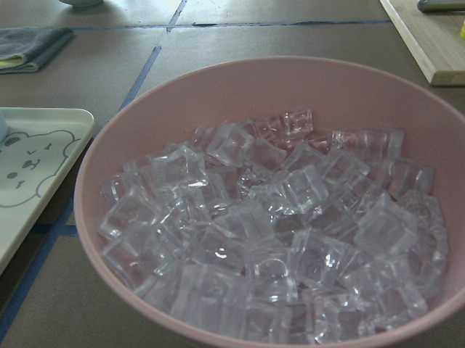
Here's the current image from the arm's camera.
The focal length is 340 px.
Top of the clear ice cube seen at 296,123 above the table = 0.062 m
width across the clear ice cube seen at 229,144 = 0.026 m
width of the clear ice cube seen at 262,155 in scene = 0.024 m
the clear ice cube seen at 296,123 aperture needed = 0.021 m
